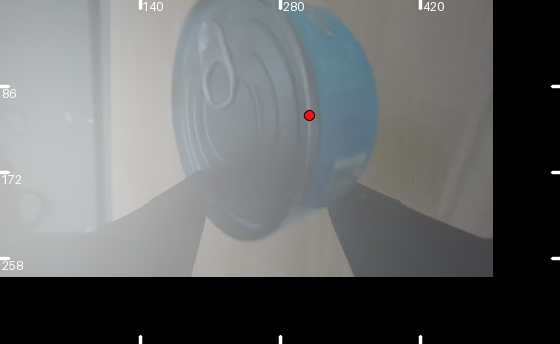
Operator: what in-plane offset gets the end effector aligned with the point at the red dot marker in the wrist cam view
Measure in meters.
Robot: 0.007 meters to the right; 0.039 meters up
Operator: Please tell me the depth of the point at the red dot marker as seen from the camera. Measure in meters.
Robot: 0.068 meters
